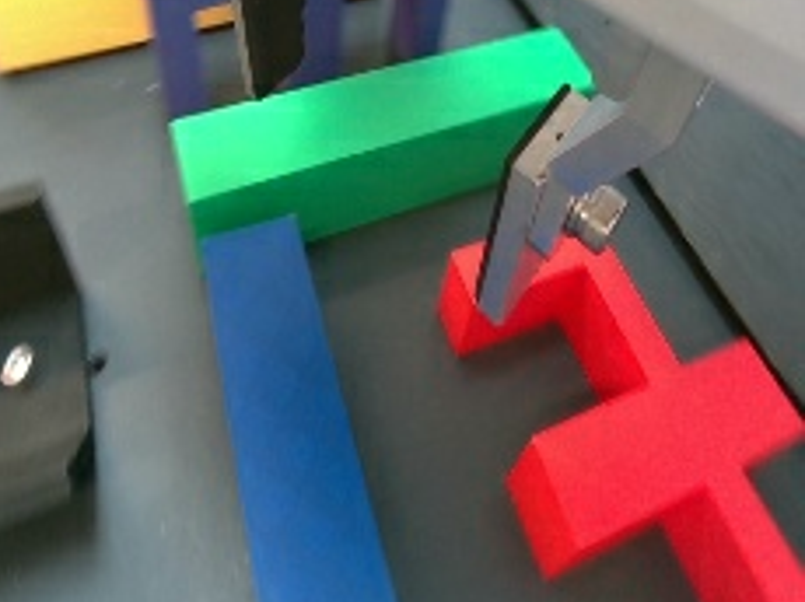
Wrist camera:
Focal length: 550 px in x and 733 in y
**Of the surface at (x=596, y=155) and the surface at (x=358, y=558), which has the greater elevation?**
the surface at (x=596, y=155)

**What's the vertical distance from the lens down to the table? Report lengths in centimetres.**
19.8 cm

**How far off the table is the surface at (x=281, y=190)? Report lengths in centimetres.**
3.0 cm

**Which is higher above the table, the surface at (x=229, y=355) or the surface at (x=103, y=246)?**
the surface at (x=229, y=355)

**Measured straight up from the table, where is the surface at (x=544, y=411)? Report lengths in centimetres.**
0.0 cm

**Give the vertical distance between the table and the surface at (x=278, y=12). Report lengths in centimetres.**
9.7 cm

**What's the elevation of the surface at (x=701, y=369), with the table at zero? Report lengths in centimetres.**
2.9 cm

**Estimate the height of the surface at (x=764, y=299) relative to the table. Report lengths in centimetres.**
1.6 cm

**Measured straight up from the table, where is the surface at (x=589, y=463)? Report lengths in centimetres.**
2.9 cm

